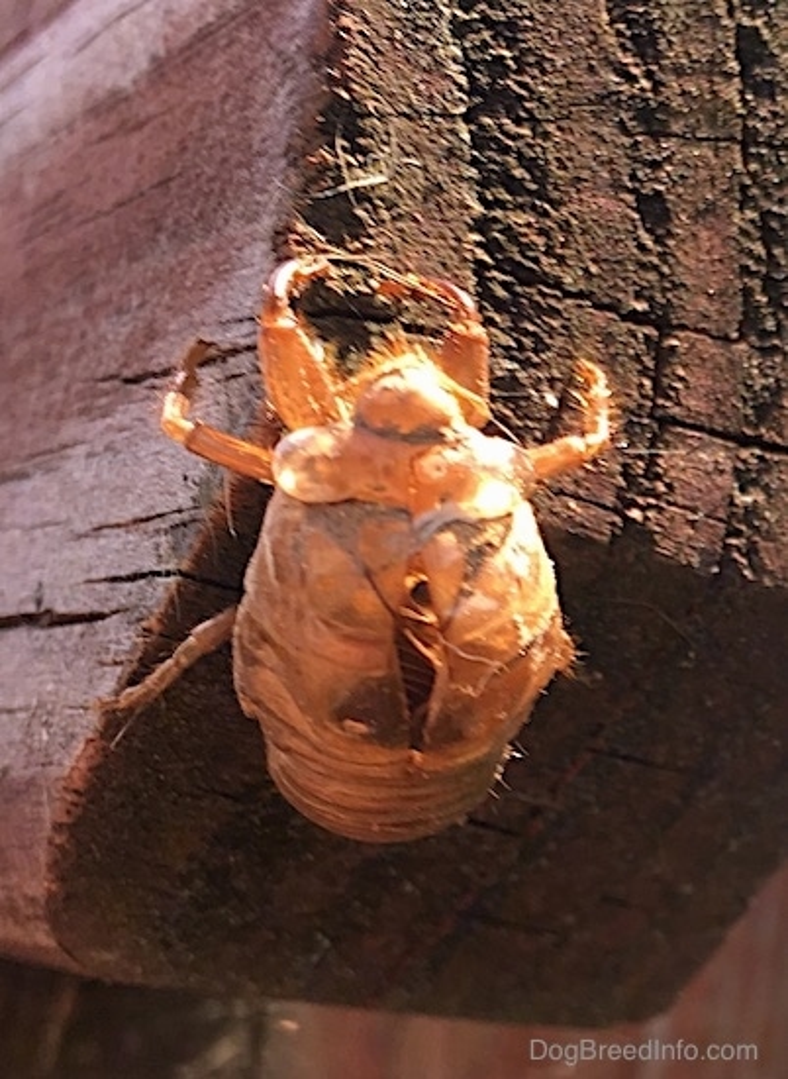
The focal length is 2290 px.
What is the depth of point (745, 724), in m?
0.142
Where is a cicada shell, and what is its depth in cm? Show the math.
Position in the image: (391, 569)
Edge pixels: (379, 267), (394, 840)
Size in the image = √((394 − 379)² + (840 − 267)²) = 573 px
Real size ≈ 2.8 cm
Depth = focal length × real size / size in the image = 2290 × 2.8 / 573 = 11.2 cm
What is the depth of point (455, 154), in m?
0.117
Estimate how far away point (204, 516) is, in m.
0.119
